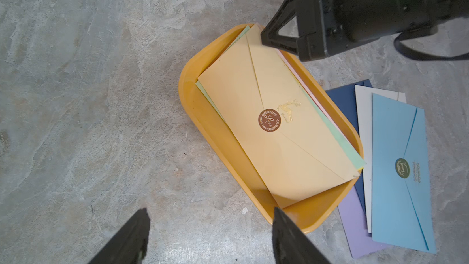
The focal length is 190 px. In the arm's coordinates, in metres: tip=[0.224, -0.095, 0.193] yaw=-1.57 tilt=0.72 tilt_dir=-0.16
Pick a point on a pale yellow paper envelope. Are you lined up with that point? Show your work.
Pale yellow paper envelope: at (285, 142)
Spot straight below the gripper: (194, 177)
Error right in the image ≈ 0.122 m
Error up in the image ≈ 0.044 m
Image right, in the arm's axes = (cos(yaw), sin(yaw)) = (cos(-1.57), sin(-1.57)) = (0.001, -1.000)
Image up, in the arm's axes = (-sin(yaw), cos(yaw)) = (1.000, 0.001)
Move = error right · image right + error up · image up = 0.122 · (0.001, -1.000) + 0.044 · (1.000, 0.001) = (0.044, -0.122) m
Goal = tip + move = (0.224, -0.095) + (0.044, -0.122) = (0.268, -0.217) m
Length of the move = √(0.044² + (-0.122)²) = 0.130 m
Lined up (within 0.02 m)? 0.130 ≥ 0.02, so no
